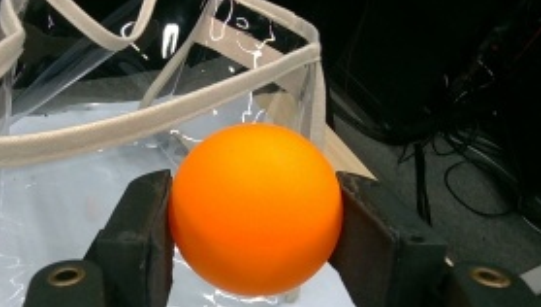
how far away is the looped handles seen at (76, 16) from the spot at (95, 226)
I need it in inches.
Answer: 6.9 in
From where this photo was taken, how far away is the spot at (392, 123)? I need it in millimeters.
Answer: 1669 mm
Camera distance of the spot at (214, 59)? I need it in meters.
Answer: 0.399 m
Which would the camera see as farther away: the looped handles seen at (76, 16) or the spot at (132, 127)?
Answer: the looped handles seen at (76, 16)
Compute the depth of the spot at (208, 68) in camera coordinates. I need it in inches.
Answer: 15.9 in
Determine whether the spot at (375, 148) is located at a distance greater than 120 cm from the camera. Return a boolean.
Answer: true
